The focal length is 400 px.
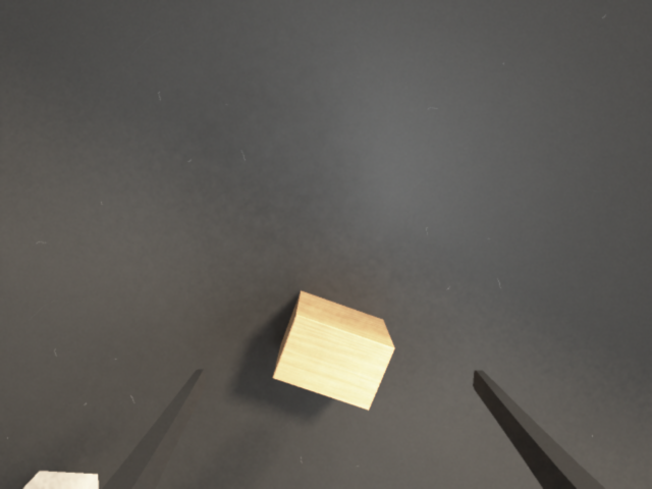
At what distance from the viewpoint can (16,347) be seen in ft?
0.896

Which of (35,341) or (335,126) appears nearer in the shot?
(335,126)

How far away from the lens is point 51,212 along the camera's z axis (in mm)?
257

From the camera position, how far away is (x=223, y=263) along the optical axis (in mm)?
263

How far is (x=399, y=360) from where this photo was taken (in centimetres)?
27.6

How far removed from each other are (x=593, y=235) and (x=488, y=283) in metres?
0.074

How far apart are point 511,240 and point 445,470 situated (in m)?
0.172

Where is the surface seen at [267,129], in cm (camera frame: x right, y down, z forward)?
(-3.6, -7.1, 24.8)

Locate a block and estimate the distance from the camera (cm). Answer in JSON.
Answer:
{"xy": [334, 350], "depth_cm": 22.6}

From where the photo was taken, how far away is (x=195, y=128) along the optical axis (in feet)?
0.813

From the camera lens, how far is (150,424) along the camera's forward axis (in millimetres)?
284

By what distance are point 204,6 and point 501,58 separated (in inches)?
7.07

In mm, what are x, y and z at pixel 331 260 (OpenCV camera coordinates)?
(4, 10, 263)

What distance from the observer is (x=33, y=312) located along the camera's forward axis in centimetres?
26.9

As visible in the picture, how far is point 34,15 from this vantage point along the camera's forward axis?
0.236 m

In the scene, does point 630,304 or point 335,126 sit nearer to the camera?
point 335,126

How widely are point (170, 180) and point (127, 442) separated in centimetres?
19.0
